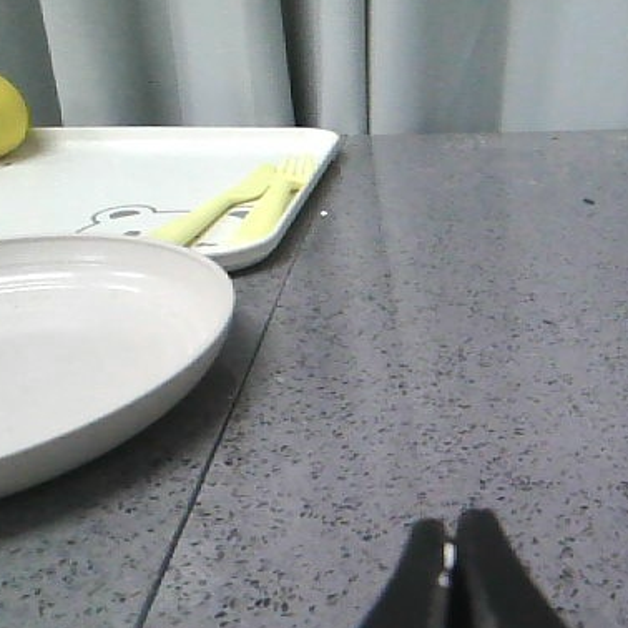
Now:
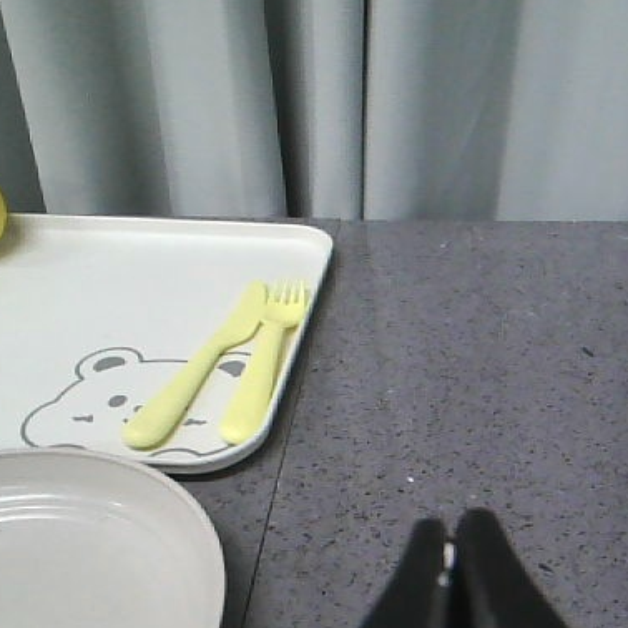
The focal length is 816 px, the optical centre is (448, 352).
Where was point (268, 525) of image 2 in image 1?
[275, 302]
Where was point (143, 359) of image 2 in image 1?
[156, 211]
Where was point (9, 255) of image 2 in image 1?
[29, 158]
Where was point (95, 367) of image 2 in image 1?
[110, 216]
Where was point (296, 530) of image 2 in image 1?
[303, 305]
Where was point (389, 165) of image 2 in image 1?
[393, 80]
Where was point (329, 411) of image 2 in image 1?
[336, 239]
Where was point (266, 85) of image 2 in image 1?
[274, 4]
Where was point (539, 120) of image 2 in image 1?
[536, 34]
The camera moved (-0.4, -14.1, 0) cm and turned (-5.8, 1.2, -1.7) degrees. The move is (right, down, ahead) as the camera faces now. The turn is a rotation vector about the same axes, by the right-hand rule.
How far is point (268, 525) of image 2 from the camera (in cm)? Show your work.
Same point in image 1: (275, 302)
Lens distortion: small
With the camera's turn undone = (275, 302) rotated by (5.8, -1.2, 1.7) degrees = (258, 212)
Parallax in y = 212 - 525 = -313 px
Pixels from centre = 212 - 352 = -140 px
Depth = (focal length * move down - pixels from centre * move ahead) / parallax = (816 * (-14.1) - (-140) * 0) / (-313) = (-11505.6 - 0) / (-313) = -11505.6 / (-313) = 36.8 cm
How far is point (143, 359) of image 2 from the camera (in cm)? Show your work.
Same point in image 1: (156, 211)
Lens distortion: small
With the camera's turn undone = (156, 211) rotated by (5.8, -1.2, 1.7) degrees = (135, 113)
Parallax in y = 113 - 359 = -246 px
Pixels from centre = 113 - 352 = -239 px
Depth = (focal length * move down - pixels from centre * move ahead) / parallax = (816 * (-14.1) - (-239) * 0) / (-246) = (-11505.6 - 0) / (-246) = -11505.6 / (-246) = 46.8 cm
